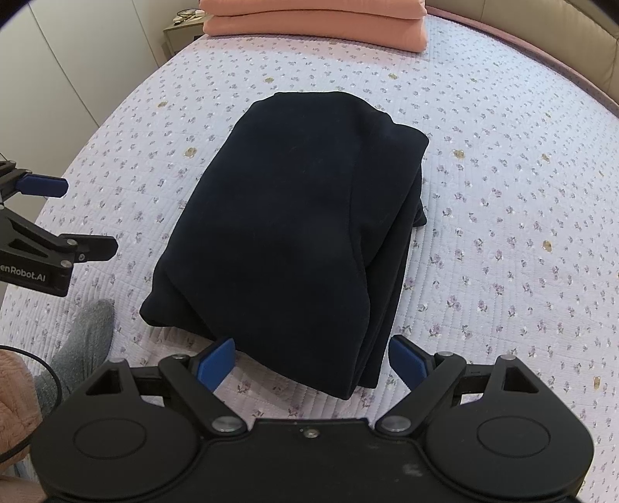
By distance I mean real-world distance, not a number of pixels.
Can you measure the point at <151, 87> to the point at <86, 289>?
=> Roughly 463 mm.
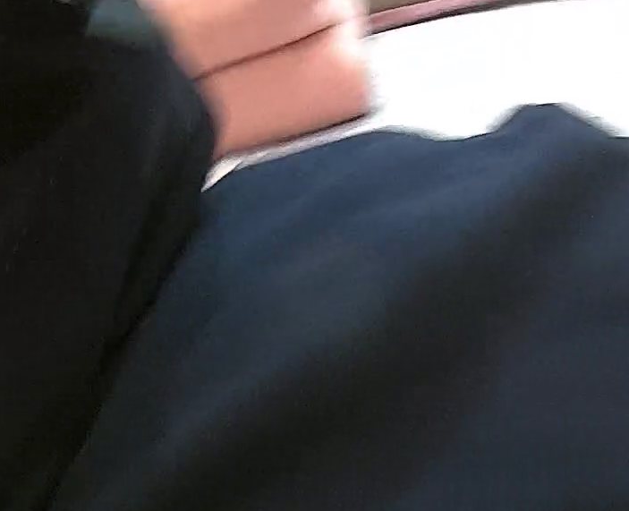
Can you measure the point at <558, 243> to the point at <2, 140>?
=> Roughly 197 mm.
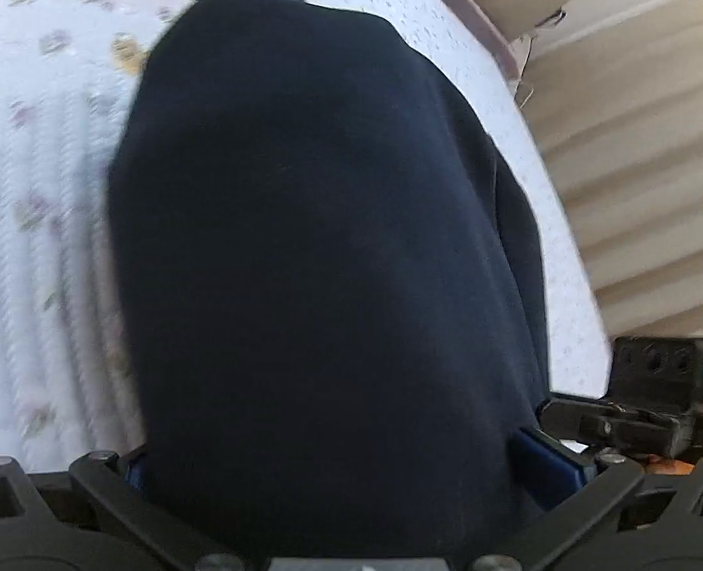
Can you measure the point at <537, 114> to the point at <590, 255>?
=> Roughly 572 mm.
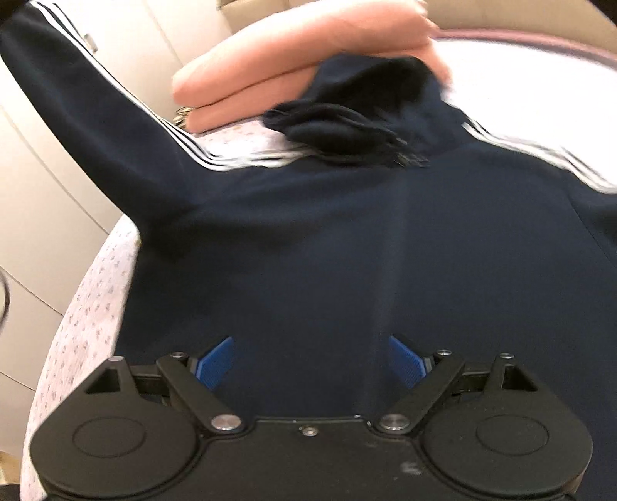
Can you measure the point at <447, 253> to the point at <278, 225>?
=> Roughly 162 mm.
